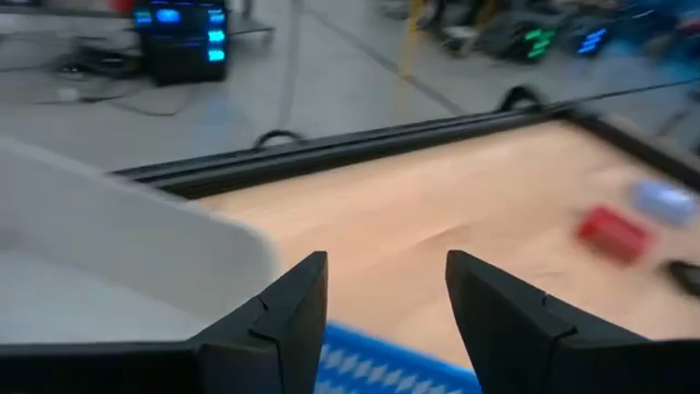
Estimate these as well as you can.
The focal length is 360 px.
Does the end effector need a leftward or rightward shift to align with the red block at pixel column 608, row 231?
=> right
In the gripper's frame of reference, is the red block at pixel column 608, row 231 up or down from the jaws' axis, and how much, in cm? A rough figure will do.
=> down: 9 cm
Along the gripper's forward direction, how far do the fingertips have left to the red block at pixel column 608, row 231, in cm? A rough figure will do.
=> 22 cm
